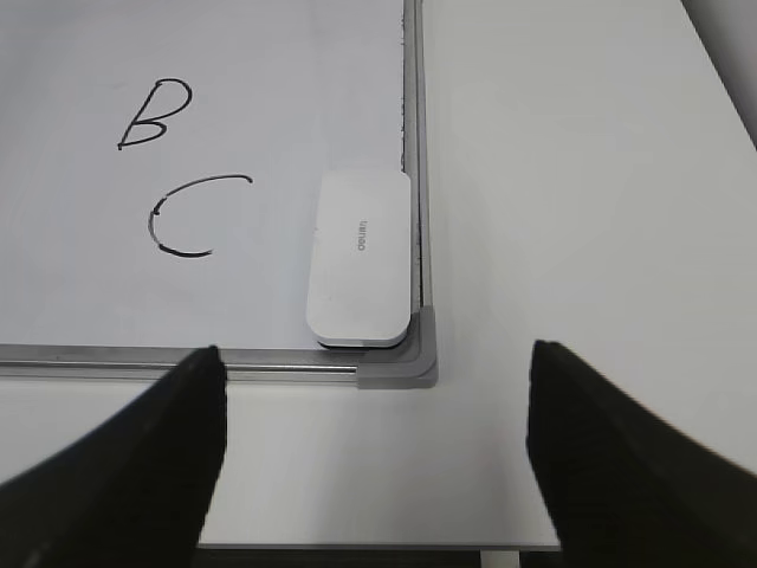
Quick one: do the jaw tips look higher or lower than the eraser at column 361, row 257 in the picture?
In the picture, the jaw tips appear lower than the eraser at column 361, row 257.

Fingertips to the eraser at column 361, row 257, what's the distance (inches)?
The gap is 9.2 inches.

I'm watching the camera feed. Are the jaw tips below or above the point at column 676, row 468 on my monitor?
In the frame, the jaw tips are above the point at column 676, row 468.

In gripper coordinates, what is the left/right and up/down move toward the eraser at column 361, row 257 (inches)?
Go 0.2 inches to the left and 2.7 inches down.

